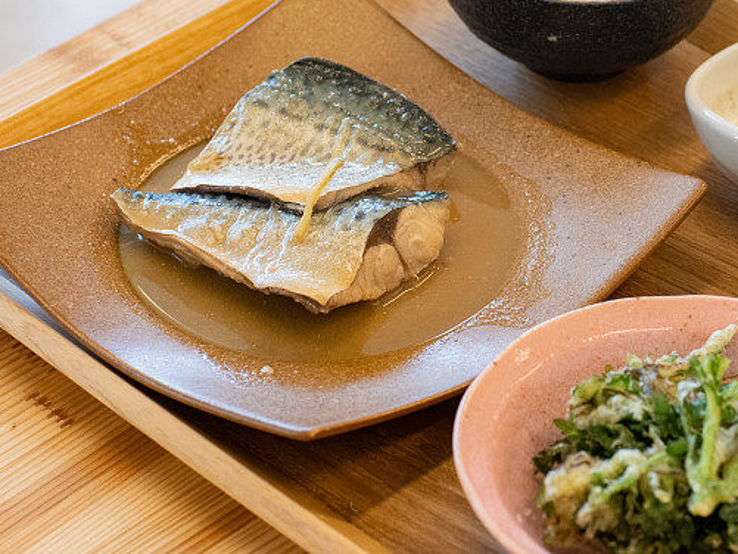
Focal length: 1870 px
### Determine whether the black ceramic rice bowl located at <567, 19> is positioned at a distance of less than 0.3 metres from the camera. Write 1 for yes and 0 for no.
0

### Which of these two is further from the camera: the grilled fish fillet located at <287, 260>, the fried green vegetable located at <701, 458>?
the grilled fish fillet

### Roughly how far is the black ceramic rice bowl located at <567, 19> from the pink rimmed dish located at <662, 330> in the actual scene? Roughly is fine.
approx. 0.14 metres

